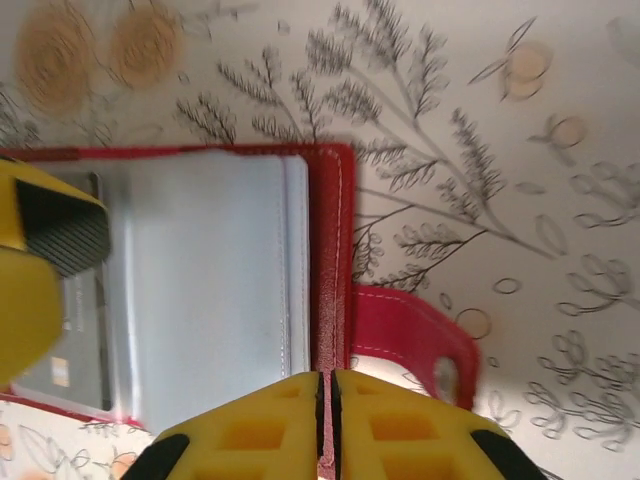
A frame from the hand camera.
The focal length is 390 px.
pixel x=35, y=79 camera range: 0.15 metres
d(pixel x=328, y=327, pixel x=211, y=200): 0.05 metres
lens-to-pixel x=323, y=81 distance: 0.11 metres
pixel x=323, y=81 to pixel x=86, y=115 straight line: 0.09 metres
